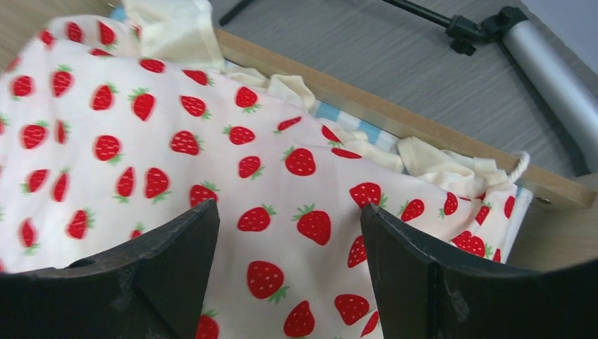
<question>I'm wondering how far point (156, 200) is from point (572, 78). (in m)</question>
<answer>0.413m</answer>
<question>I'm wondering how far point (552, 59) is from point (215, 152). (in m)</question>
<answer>0.376m</answer>
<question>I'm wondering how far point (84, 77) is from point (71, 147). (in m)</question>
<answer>0.045m</answer>
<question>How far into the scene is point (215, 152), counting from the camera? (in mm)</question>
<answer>178mm</answer>
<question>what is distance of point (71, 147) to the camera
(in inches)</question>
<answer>7.2in</answer>
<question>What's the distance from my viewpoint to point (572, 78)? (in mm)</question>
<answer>317mm</answer>
